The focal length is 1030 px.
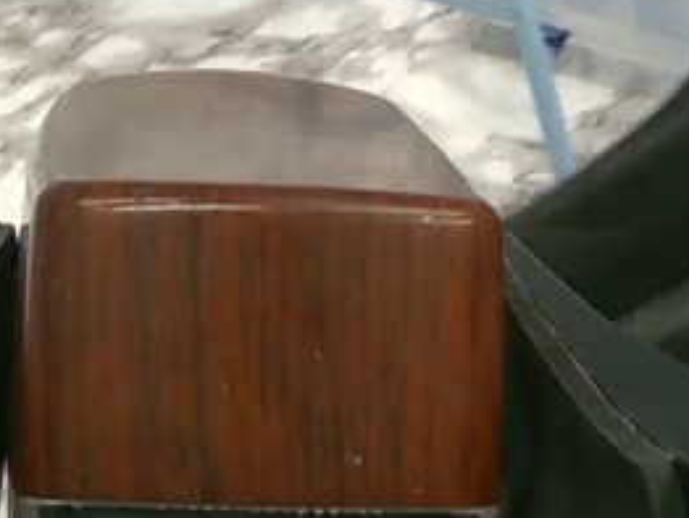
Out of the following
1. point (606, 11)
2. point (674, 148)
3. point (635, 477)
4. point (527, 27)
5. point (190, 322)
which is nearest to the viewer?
point (635, 477)

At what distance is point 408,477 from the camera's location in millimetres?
106

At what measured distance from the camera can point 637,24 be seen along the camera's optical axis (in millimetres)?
674

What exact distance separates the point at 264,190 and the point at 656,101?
2.083 feet

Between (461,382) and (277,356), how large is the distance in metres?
0.019

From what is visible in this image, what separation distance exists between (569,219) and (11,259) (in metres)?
0.161

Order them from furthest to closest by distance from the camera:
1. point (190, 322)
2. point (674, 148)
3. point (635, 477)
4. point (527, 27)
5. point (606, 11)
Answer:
point (606, 11) > point (527, 27) > point (674, 148) > point (190, 322) > point (635, 477)

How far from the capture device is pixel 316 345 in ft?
0.343

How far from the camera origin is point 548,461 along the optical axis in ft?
0.344

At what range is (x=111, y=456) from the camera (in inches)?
4.06

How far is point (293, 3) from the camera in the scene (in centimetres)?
65.8

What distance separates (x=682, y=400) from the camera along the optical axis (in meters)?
0.089

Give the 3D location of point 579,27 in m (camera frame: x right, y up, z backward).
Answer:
(0.151, 0.149, -0.657)

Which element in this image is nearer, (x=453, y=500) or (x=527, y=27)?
(x=453, y=500)

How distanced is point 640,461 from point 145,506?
0.162 ft

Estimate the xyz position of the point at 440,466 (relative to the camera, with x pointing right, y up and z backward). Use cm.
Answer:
(0.9, -2.0, -10.7)

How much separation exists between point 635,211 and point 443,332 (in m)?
0.167

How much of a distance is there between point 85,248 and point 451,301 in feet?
0.123

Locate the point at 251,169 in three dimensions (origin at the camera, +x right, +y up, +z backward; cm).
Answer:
(-1.0, 1.0, -11.2)

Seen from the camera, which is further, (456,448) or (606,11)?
(606,11)

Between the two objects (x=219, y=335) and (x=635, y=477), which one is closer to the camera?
(x=635, y=477)

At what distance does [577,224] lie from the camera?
261mm

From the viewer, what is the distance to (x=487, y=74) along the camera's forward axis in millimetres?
668
